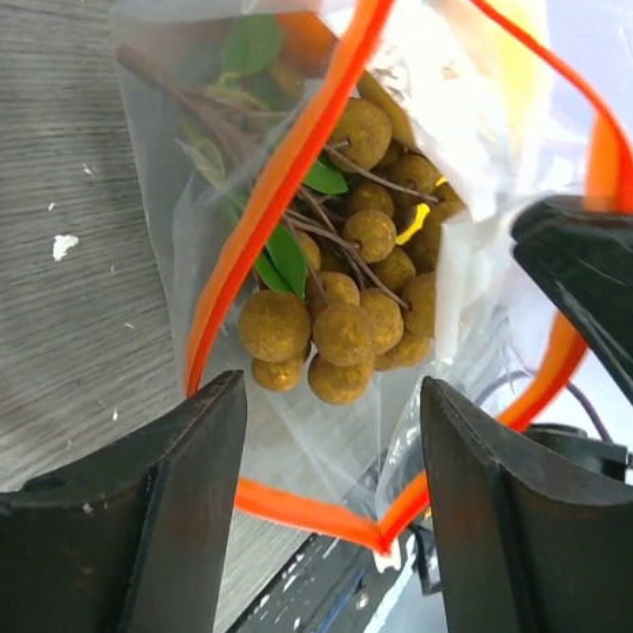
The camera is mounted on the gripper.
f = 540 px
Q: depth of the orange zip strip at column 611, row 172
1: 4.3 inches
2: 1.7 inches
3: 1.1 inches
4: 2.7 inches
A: 1
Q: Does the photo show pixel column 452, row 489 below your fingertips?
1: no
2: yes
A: 2
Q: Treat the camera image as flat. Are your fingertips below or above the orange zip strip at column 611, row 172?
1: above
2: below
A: 2
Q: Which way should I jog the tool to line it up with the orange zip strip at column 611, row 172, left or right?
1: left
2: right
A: 2
